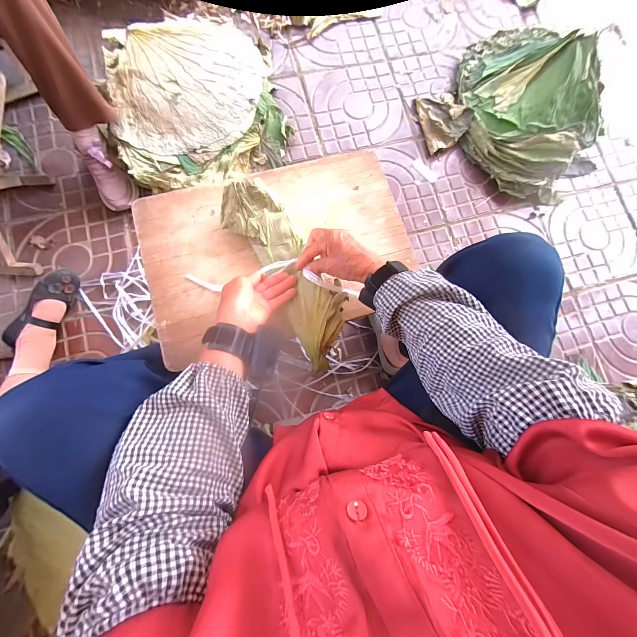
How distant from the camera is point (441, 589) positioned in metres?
0.141

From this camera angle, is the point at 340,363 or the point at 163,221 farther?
the point at 340,363

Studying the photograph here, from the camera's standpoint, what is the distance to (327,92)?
2.912 feet

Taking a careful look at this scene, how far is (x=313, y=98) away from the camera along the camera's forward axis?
0.883 metres

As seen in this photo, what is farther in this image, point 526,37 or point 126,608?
point 526,37

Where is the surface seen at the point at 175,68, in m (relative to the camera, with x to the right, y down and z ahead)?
(-0.369, -0.646, 0.713)

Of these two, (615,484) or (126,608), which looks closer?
(615,484)

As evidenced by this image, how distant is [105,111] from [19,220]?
1.375 feet

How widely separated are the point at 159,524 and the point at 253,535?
0.297ft

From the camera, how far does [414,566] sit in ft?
0.483

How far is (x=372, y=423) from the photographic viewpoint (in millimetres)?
325

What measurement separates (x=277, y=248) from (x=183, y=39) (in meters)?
0.730

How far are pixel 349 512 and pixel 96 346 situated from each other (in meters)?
0.829

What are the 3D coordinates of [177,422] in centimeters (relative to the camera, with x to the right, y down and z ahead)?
(-14.7, 10.8, 28.7)

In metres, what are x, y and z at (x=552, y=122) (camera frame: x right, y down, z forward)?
(0.660, -0.552, 0.779)

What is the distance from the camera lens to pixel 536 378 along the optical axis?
0.851 feet

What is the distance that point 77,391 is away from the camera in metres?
0.296

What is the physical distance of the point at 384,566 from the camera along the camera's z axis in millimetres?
153

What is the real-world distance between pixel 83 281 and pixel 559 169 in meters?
1.404

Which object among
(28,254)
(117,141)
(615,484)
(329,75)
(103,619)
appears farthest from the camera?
(329,75)

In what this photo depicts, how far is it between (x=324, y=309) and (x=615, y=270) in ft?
3.326

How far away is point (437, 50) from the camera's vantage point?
93.9 cm

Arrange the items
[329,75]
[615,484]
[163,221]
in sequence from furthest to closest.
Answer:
[329,75] > [163,221] > [615,484]
